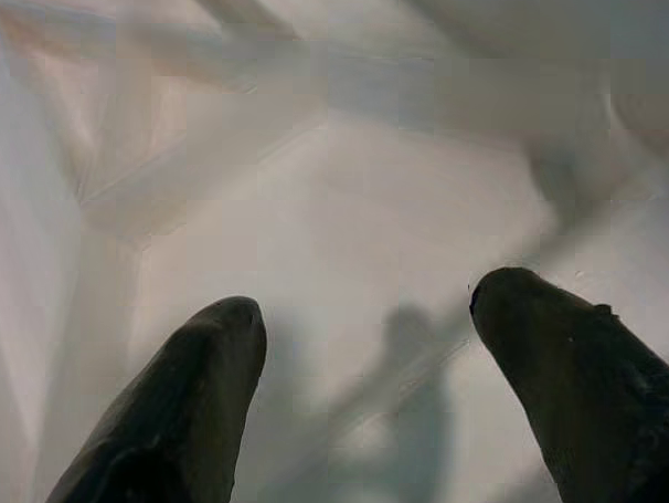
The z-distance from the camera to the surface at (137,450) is 2.2 inches.
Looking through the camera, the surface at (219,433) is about 2.7 inches away.
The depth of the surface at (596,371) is 2.5 inches.
